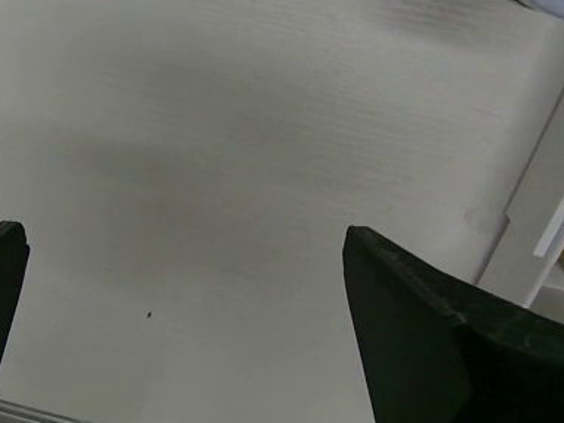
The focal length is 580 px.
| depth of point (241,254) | 30.5 cm |
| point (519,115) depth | 27.2 cm |
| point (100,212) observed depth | 29.4 cm |
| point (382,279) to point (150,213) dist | 19.5 cm |
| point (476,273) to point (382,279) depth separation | 18.9 cm |
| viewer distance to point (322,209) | 29.3 cm |
